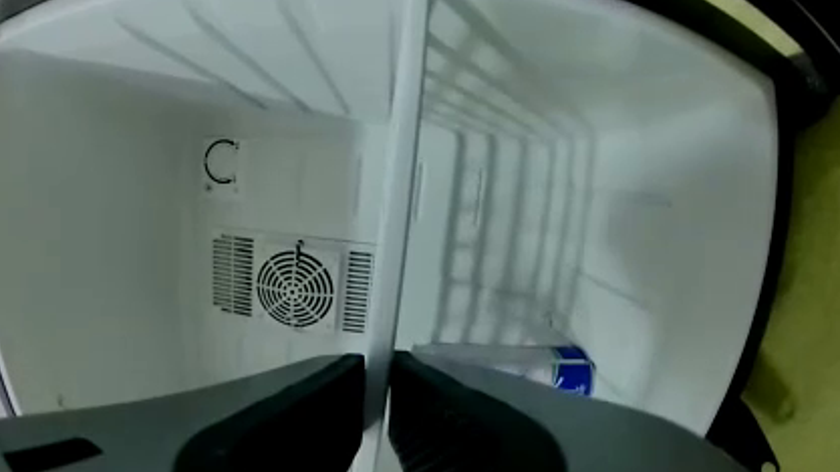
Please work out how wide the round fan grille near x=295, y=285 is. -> 0.080 metres, roughly.
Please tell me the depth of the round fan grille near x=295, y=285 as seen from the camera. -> Close to 0.294 metres.
